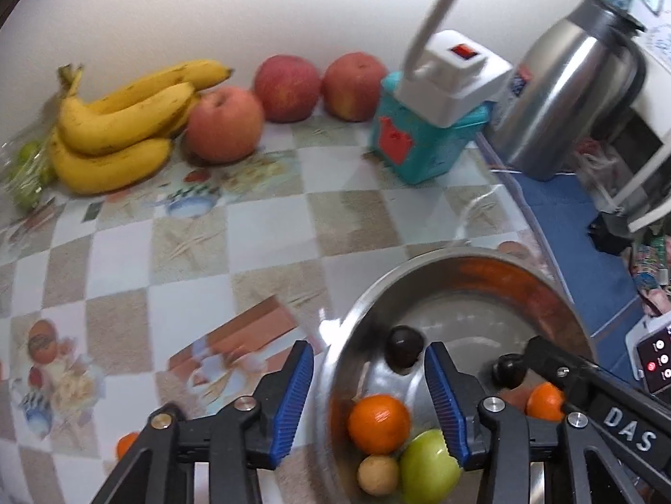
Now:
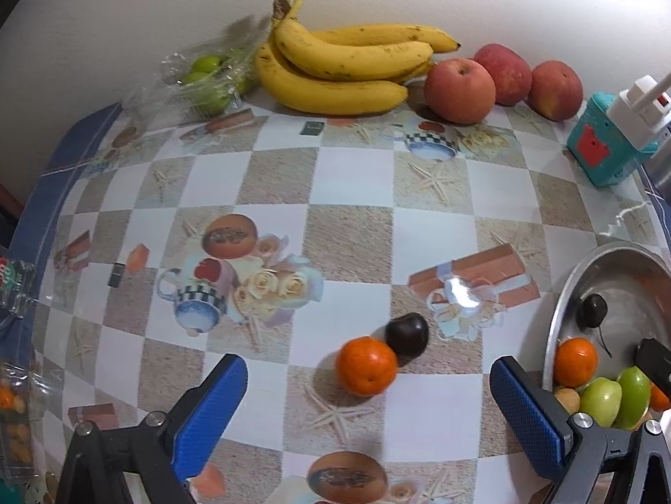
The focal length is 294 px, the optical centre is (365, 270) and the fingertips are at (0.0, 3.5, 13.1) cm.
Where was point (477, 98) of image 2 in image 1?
[232, 129]
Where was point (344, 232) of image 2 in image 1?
[112, 324]
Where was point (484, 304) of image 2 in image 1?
[249, 376]
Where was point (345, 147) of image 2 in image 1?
[113, 227]
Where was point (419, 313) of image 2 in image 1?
[178, 400]
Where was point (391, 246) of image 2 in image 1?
[149, 331]
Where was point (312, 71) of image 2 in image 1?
[85, 150]
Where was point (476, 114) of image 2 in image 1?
[237, 147]
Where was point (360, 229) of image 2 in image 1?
[123, 318]
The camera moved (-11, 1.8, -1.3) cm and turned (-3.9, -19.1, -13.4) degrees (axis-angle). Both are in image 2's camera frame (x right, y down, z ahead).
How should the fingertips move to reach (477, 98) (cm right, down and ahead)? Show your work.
Match in image 1: (232, 129)
Lens distortion: too large to triangulate
Depth by eye ≈ 22.1 cm
Right of the camera ≈ 10.2 cm
Down from the camera ≈ -15.7 cm
From the fingertips = (right, down, depth) − fingertips = (10.2, -15.7, 22.1) − (0.0, 3.5, 13.1) = (10.2, -19.2, 9.0) cm
Between the fingers? no
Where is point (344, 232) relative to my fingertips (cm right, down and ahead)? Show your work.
Match in image 1: (112, 324)
Lens distortion: too large to triangulate
Depth by eye ≈ 21.5 cm
Right of the camera = (x − centre x) × depth / focal length = (344 − 365) × 21.5 / 294 = -1.5 cm
Down from the camera = (y − centre y) × depth / focal length = (232 − 270) × 21.5 / 294 = -2.8 cm
From the fingertips = (right, down, depth) − fingertips = (-1.5, -2.8, 21.5) − (0.0, 3.5, 13.1) = (-1.5, -6.3, 8.4) cm
Between the fingers? no
